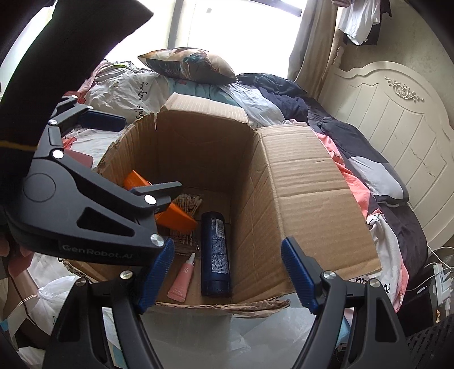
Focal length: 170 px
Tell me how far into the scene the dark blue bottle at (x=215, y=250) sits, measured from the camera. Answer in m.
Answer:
0.235
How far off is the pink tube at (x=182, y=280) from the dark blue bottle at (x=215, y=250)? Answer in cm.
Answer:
6.4
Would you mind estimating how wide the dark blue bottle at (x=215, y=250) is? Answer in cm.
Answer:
3.9
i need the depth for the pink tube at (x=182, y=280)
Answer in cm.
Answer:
21.2
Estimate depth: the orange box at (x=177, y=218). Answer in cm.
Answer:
22.5
